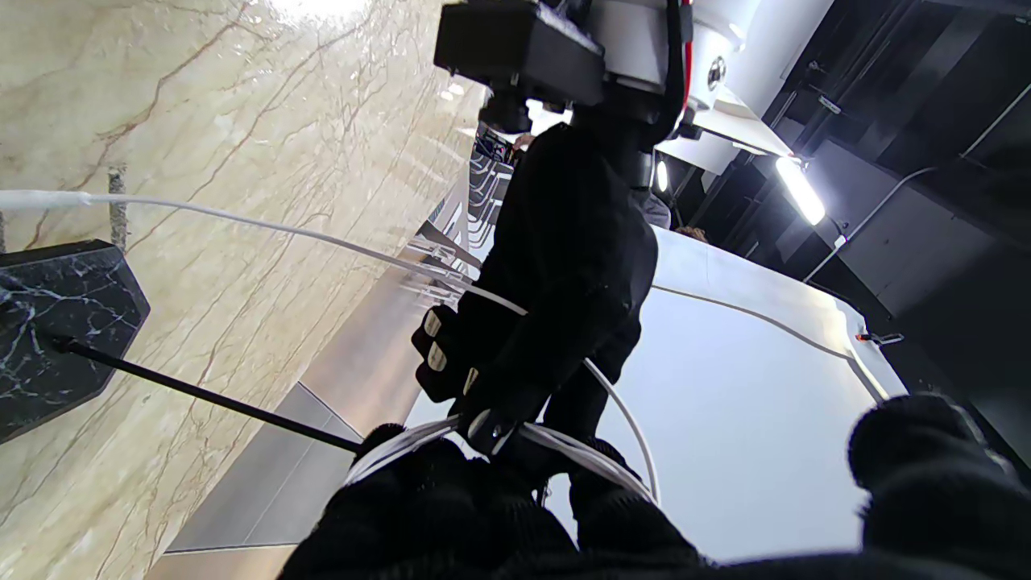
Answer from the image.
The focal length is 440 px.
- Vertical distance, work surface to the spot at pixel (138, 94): 0.0 cm.
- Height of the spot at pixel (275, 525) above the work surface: 5.8 cm.
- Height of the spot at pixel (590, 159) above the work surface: 21.1 cm.
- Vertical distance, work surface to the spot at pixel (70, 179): 0.0 cm.
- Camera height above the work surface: 20.0 cm.
